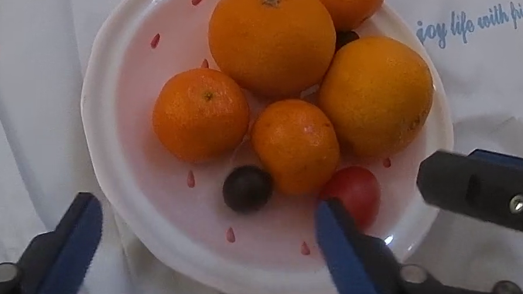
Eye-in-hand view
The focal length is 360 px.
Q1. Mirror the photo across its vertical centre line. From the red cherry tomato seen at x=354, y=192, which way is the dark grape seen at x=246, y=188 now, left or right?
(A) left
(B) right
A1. B

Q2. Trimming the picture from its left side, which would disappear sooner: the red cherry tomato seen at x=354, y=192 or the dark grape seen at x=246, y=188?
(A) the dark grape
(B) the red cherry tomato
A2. A

